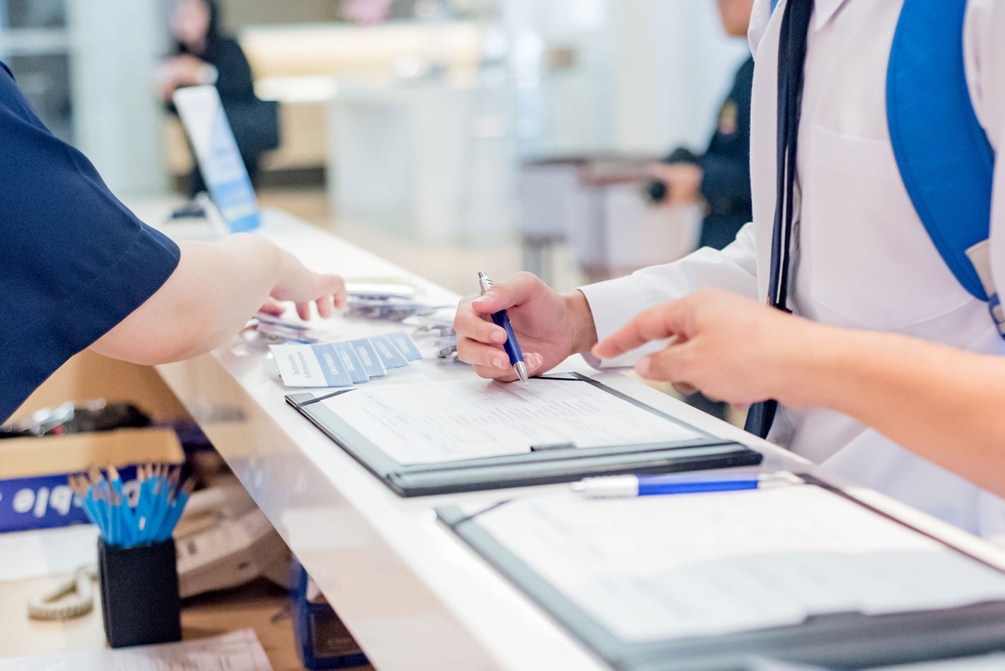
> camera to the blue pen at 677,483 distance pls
99.6cm.
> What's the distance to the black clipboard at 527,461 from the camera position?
104.6cm.
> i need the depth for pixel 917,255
115.2cm.
